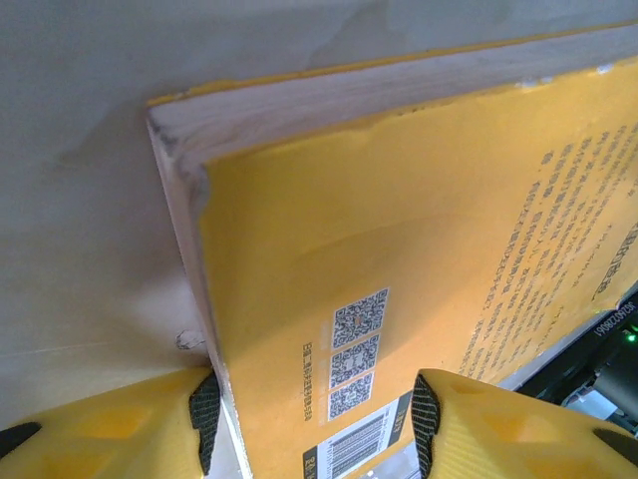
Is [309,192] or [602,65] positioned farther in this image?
[602,65]

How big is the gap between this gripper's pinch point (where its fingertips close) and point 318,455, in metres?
0.03

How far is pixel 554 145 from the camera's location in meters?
0.08

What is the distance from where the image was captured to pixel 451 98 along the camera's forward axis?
6.3 cm

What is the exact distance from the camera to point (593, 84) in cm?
7.8

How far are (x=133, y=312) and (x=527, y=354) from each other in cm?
18.0

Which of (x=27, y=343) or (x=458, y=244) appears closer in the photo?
(x=27, y=343)

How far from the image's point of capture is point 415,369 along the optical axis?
115 millimetres

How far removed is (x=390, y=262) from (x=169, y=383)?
0.05m

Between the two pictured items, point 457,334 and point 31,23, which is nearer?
point 31,23

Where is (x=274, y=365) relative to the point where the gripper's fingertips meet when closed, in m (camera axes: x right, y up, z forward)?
(-0.008, 0.011, -0.018)

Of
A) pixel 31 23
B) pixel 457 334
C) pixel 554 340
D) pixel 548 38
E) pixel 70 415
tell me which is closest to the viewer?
pixel 31 23

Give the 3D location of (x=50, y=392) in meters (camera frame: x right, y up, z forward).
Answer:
(-0.049, -0.028, 0.072)

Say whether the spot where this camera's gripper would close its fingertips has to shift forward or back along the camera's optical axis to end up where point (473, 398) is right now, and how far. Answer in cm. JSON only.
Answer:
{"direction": "back", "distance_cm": 1.9}

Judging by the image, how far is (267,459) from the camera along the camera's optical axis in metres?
0.10

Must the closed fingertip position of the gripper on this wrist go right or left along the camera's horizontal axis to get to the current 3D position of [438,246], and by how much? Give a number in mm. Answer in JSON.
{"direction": "right", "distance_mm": 25}

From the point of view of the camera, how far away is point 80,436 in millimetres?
62

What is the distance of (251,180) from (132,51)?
23mm

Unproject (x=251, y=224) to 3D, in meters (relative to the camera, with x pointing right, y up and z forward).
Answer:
(-0.009, 0.003, 0.055)

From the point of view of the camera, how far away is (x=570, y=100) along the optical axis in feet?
0.25

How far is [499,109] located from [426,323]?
54mm

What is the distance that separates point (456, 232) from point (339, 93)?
0.128 feet

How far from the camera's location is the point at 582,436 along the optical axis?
0.204ft

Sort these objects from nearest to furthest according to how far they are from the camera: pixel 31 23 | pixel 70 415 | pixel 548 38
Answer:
pixel 31 23, pixel 70 415, pixel 548 38

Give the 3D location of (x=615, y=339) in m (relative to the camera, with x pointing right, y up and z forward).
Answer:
(0.223, -0.071, 0.286)

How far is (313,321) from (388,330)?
2.5cm

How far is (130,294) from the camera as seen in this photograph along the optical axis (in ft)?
0.23
